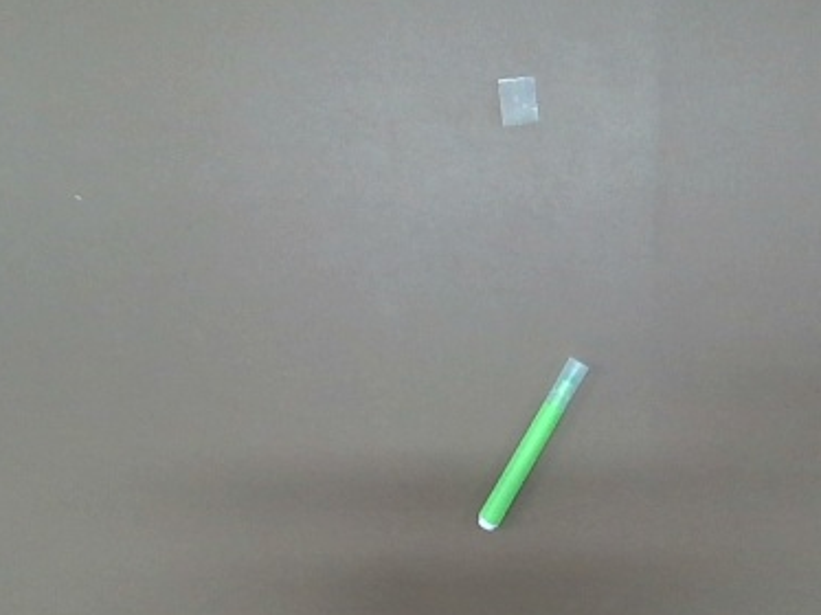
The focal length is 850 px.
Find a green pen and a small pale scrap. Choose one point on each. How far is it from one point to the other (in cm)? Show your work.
Green pen: pixel (536, 440), depth: about 58.0 cm
Small pale scrap: pixel (516, 91), depth: about 55.8 cm
Difference across the image: about 23.1 cm
Depth difference = 58.0 - 55.8 = 2.2 cm
Straight-line distance = sqrt(difference across the image^2 + depth difference^2) = sqrt(23.1^2 + 2.2^2) = 23.2 cm
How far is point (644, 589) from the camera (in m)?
0.60
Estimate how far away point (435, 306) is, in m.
0.58
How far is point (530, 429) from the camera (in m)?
0.59
